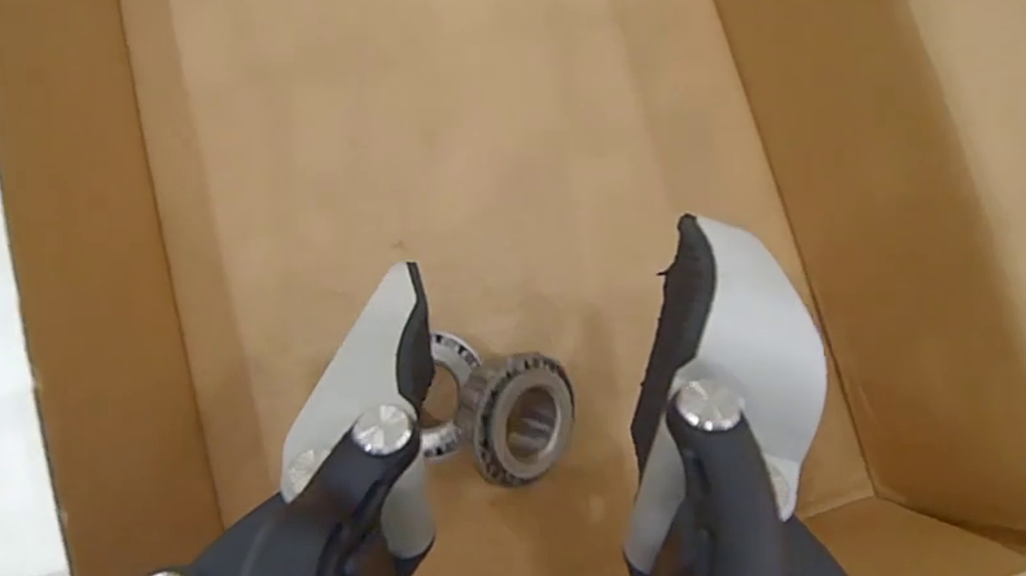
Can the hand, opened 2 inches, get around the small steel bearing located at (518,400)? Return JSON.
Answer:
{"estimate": true}
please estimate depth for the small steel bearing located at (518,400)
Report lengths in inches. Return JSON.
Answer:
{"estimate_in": 6.8}
